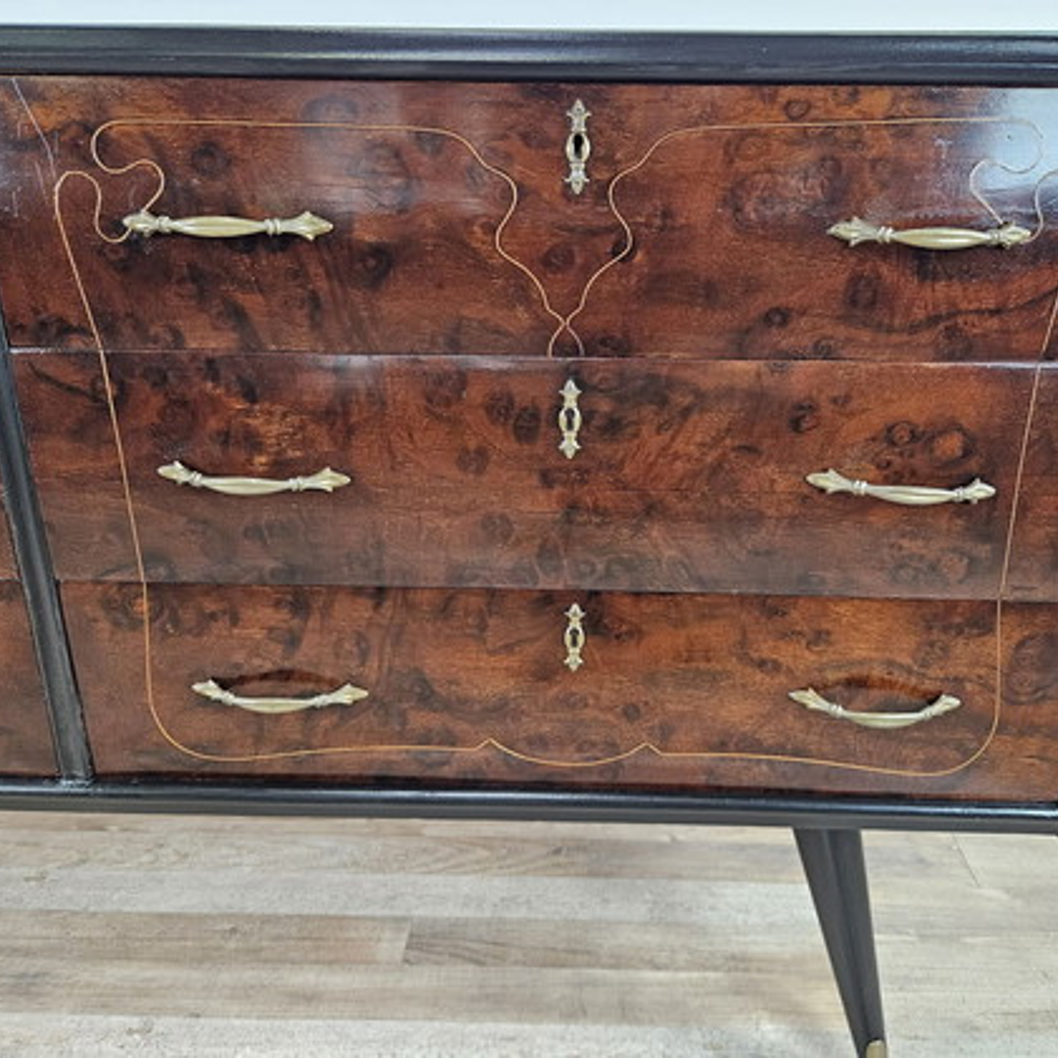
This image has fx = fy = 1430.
Query: Taking depth into account, what's the distance between the decorative brass medallion at pixel (578, 147) and the ornate brass handle at pixel (227, 225)?
(A) 23 cm
(B) 14 cm
Result: (A) 23 cm
Query: Width of the decorative brass medallion at pixel (578, 147) greater than 3.6 cm?
(A) No
(B) Yes
Result: (A) No
Query: How far away does the burl wood drawer front at pixel (593, 250) sit from the point where this was shot?
(A) 93 cm
(B) 51 cm
Result: (A) 93 cm
Query: How long is the ornate brass handle at pixel (227, 225) in actual size?
(A) 20 cm
(B) 31 cm
(C) 13 cm
(D) 9 cm
Result: (C) 13 cm
Query: longest dimension the decorative brass medallion at pixel (578, 147)
(A) 6 cm
(B) 10 cm
(C) 4 cm
Result: (A) 6 cm
